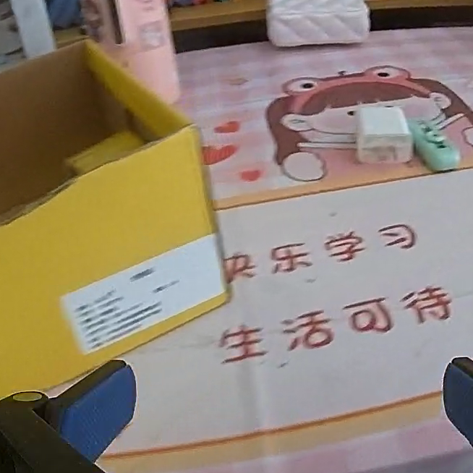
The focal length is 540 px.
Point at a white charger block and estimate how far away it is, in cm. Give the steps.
Pixel: (382, 134)
Opposite edges: (355, 135), (411, 132)
Size in pixels = sqrt((411 - 355)**2 + (135 - 132)**2) = 56 px
Actual size ~ 4.4 cm
Distance from the camera = focal length * actual size / size in pixels = 540 * 4.4 / 56 = 42.4 cm
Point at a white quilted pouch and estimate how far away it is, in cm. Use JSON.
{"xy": [320, 15], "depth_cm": 60.6}
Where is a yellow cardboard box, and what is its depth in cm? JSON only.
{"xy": [0, 273], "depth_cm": 21.9}
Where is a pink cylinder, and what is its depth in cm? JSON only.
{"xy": [126, 22], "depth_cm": 45.8}
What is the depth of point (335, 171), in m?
0.42
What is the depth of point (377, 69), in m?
0.58
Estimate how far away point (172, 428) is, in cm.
25.3
